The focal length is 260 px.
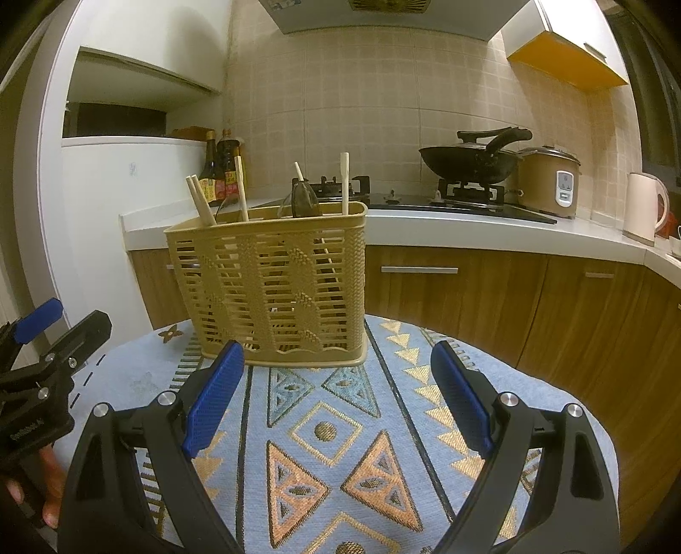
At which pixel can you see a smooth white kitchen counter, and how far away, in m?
(468, 230), 0.416 m

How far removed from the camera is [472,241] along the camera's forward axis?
0.422 m

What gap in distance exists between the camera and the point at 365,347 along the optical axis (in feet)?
0.877

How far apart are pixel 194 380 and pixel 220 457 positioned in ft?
0.429

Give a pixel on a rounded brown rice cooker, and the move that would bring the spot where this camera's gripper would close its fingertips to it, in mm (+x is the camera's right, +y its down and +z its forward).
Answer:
[551, 179], offset (728, -375, 501)

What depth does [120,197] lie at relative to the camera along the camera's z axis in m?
0.477

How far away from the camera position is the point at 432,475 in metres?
0.135

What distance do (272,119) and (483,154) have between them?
805 millimetres

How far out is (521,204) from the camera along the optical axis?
2.586 feet

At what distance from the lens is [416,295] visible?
0.487 m

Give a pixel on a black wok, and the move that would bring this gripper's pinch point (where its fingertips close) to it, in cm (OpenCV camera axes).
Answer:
(468, 164), offset (33.6, -33.3, 44.9)

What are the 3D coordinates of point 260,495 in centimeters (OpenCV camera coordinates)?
(-5.3, 14.6, 12.5)

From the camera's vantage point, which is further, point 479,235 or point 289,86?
point 289,86

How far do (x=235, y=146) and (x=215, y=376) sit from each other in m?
1.019

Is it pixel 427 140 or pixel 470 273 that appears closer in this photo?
pixel 470 273

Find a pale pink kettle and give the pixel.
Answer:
[645,207]

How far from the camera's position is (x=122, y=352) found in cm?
25.6

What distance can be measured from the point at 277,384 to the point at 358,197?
54.6cm

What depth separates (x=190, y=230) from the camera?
0.654 ft

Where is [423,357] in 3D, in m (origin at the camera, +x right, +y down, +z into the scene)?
(0.087, 0.082, 0.253)
